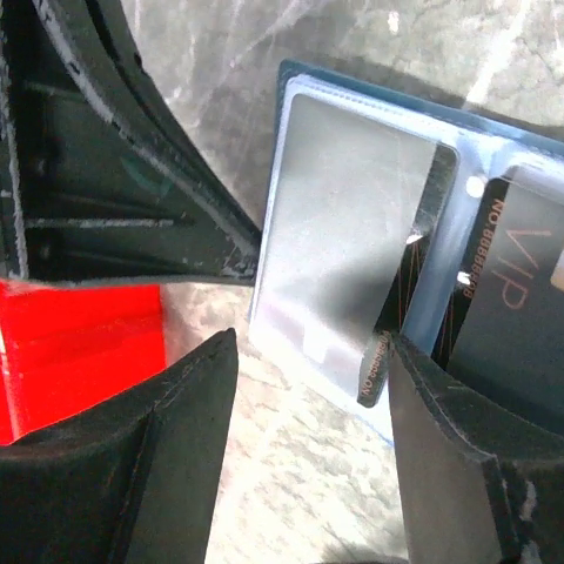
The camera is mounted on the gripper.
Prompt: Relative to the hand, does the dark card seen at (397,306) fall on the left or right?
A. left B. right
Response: B

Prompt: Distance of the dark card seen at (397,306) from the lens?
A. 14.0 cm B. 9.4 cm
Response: A

